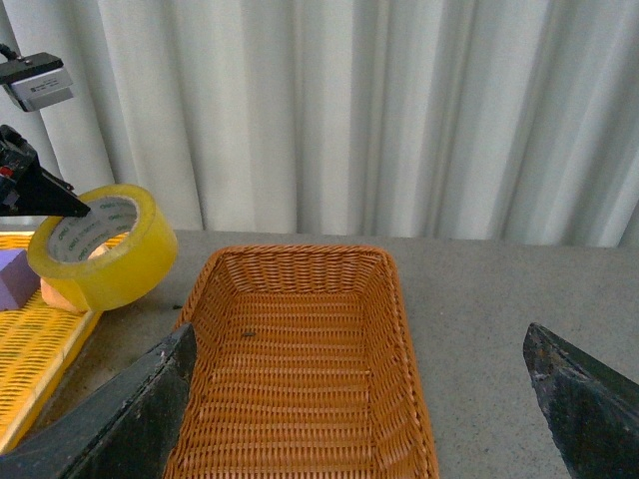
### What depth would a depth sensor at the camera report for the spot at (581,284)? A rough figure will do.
The distance between the lens and the spot at (581,284) is 583 mm.

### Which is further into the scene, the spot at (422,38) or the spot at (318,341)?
Of the spot at (422,38) and the spot at (318,341), the camera is farther from the spot at (422,38).

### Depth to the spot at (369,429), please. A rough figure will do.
Looking through the camera, the spot at (369,429) is about 371 mm away.

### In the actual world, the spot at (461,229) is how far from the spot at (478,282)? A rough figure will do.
The distance of the spot at (461,229) from the spot at (478,282) is about 152 mm.

